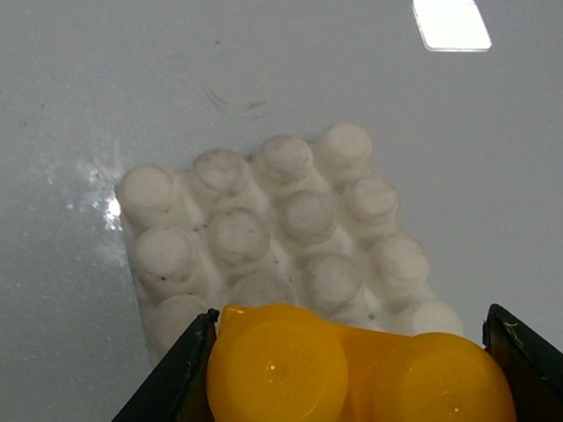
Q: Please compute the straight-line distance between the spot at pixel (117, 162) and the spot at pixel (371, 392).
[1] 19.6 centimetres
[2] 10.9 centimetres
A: [1]
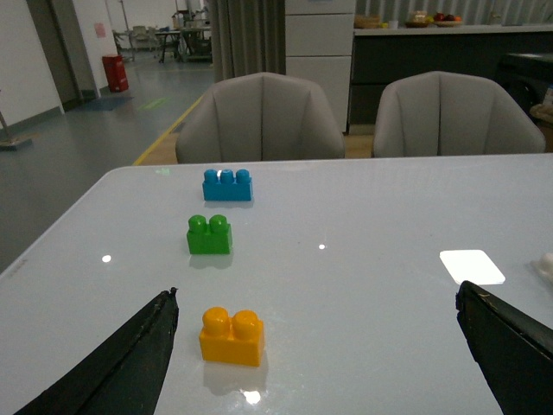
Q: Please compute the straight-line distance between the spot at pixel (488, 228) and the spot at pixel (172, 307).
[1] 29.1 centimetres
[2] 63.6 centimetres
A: [2]
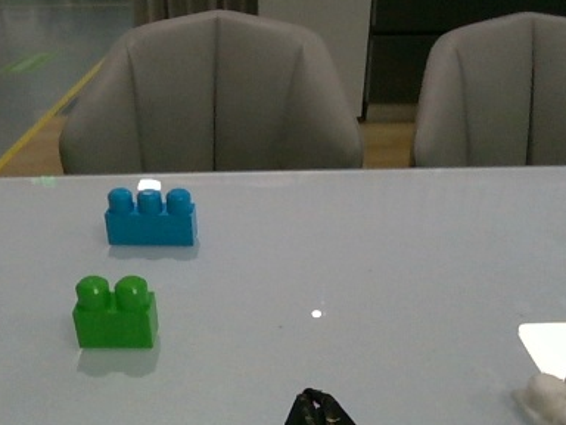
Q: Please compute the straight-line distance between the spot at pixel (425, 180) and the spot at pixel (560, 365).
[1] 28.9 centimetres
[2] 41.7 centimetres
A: [2]
